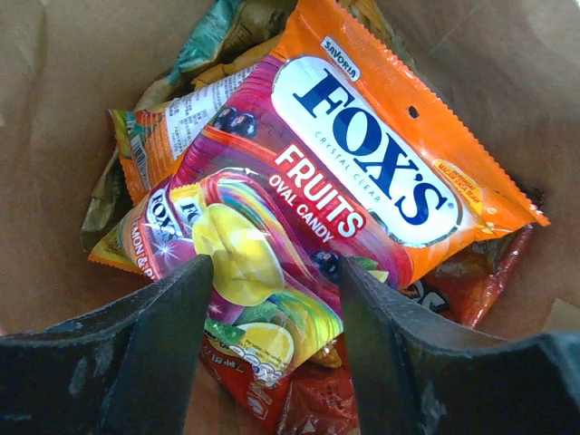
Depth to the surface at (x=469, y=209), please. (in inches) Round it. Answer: approximately 6in
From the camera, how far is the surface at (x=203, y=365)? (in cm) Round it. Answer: approximately 25cm
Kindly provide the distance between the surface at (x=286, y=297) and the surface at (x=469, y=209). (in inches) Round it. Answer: approximately 3in
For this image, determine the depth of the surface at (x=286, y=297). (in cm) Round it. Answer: approximately 16cm
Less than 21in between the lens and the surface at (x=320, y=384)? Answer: yes
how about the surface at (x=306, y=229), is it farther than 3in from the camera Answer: yes
